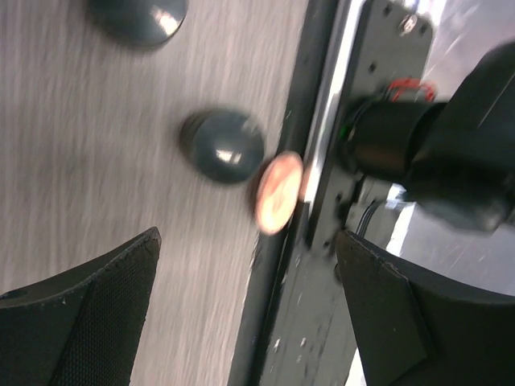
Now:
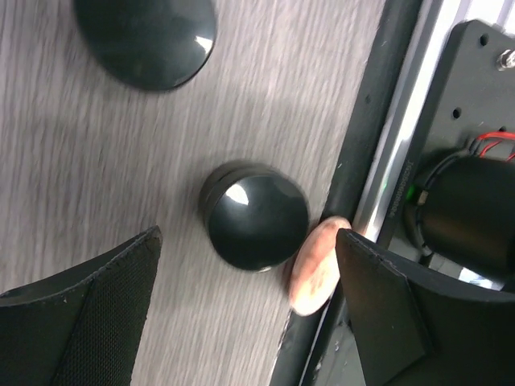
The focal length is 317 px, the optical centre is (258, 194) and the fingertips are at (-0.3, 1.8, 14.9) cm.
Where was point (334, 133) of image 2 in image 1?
[281, 85]
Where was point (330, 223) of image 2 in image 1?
[283, 156]
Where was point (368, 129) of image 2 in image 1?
[308, 85]
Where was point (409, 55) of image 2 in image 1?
[335, 24]
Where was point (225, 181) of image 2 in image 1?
[200, 125]
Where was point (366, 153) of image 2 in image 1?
[309, 104]
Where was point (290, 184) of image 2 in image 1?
[250, 127]
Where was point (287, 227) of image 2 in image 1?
[250, 160]
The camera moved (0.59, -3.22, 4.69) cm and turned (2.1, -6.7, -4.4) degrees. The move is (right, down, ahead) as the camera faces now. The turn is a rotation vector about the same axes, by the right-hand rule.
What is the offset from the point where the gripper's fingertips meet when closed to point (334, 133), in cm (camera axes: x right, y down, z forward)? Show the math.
Match in image 1: (281, 85)
Lens distortion: small
With the camera's turn undone = (281, 85) rotated by (-2.1, 6.7, 4.4) degrees = (326, 100)
Parallax in y = 100 - 133 = -33 px
Pixels from centre = 100 - 194 = -94 px
Depth = (focal length * move down - pixels from centre * move ahead) / parallax = (317 * (-3.22) - (-94) * 4.69) / (-33) = (-1020.74 - (-440.86)) / (-33) = -579.88 / (-33) = 17.6 cm
Right of the camera = (x - centre x) * depth / focal length = (334 - 258) * 17.6 / 317 = 4.2 cm
Down from the camera = (y - centre y) * depth / focal length = (133 - 194) * 17.6 / 317 = -3.4 cm
Offset = (right, down, depth) - fingertips = (4.2, -3.4, 17.6) - (-0.3, 1.8, 14.9) = (4.5, -5.2, 2.7) cm
Would closing now pinch that exact spot? no
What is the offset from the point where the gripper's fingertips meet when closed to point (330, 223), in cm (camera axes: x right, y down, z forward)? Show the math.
Match in image 1: (283, 156)
Lens distortion: small
With the camera's turn undone = (283, 156) rotated by (-2.1, 6.7, 4.4) degrees = (323, 171)
Parallax in y = 171 - 223 = -52 px
Pixels from centre = 171 - 194 = -23 px
Depth = (focal length * move down - pixels from centre * move ahead) / parallax = (317 * (-3.22) - (-23) * 4.69) / (-52) = (-1020.74 - (-107.87)) / (-52) = -912.87 / (-52) = 17.6 cm
Right of the camera = (x - centre x) * depth / focal length = (330 - 258) * 17.6 / 317 = 4.0 cm
Down from the camera = (y - centre y) * depth / focal length = (223 - 194) * 17.6 / 317 = 1.6 cm
Offset = (right, down, depth) - fingertips = (4.0, 1.6, 17.6) - (-0.3, 1.8, 14.9) = (4.3, -0.2, 2.7) cm
Would closing now pinch that exact spot? no
